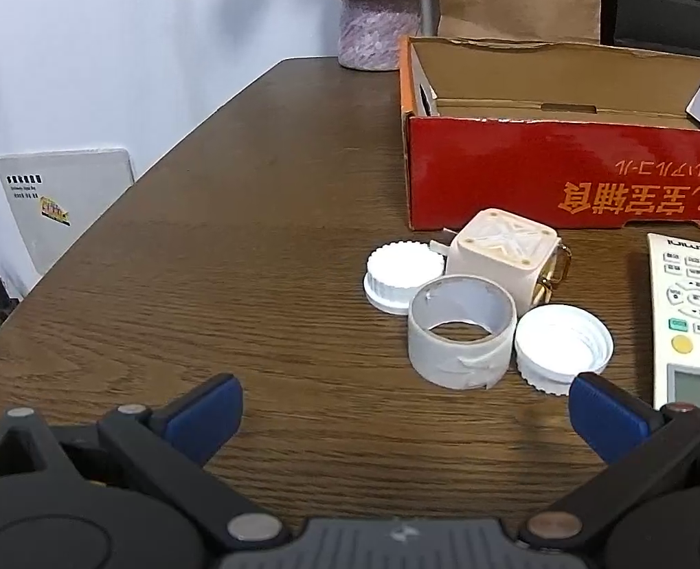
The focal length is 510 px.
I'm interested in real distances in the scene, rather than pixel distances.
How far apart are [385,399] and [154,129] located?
0.804m

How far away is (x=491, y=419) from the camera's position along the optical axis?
0.628 ft

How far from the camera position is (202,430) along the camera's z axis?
0.117 m

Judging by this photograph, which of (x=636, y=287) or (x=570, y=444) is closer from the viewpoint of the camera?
(x=570, y=444)

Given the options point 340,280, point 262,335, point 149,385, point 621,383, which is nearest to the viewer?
point 621,383

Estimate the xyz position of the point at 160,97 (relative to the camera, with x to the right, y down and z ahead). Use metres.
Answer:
(-0.335, -0.314, 0.803)

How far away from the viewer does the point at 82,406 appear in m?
0.210

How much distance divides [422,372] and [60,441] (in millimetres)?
150

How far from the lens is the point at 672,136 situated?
23.8cm

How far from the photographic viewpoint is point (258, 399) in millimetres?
210

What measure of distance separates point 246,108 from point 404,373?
39.4 centimetres

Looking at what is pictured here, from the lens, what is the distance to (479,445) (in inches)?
7.18

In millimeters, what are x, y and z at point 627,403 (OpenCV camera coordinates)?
(63, 29, 104)

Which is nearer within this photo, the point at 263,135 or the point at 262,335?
the point at 262,335

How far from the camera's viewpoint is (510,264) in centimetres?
21.3

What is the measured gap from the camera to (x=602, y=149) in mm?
250

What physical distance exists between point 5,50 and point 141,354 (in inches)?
38.43

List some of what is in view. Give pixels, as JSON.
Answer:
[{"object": "tape roll", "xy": [461, 339]}]
